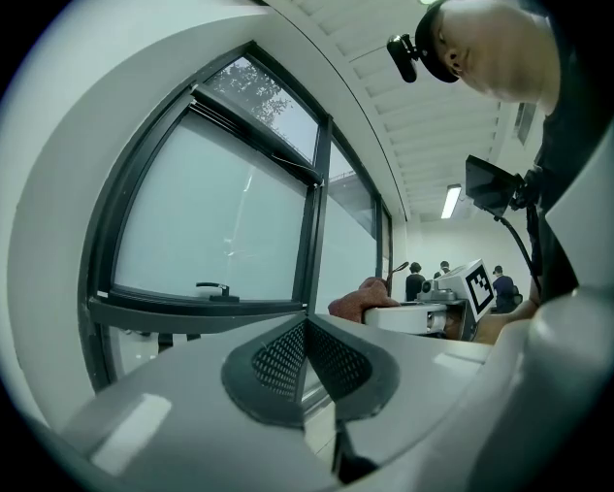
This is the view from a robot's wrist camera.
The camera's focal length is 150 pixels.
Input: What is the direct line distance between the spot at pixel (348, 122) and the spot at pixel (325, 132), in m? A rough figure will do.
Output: About 0.43 metres
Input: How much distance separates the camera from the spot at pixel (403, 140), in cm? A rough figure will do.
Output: About 142 centimetres
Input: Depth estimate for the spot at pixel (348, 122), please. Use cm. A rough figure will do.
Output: About 126 centimetres
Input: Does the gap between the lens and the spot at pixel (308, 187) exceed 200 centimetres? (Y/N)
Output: N
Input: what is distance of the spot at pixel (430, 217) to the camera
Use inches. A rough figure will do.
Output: About 122 inches
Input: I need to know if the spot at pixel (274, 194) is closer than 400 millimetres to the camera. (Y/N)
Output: N
